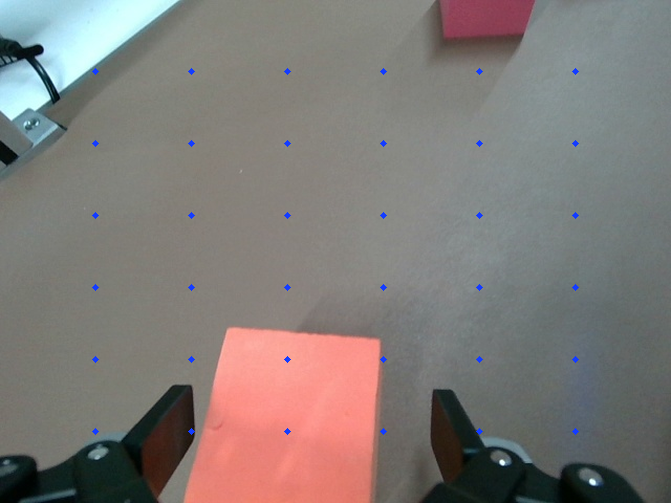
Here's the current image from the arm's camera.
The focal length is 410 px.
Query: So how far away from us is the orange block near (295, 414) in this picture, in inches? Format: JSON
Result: {"result_in": 5.4}
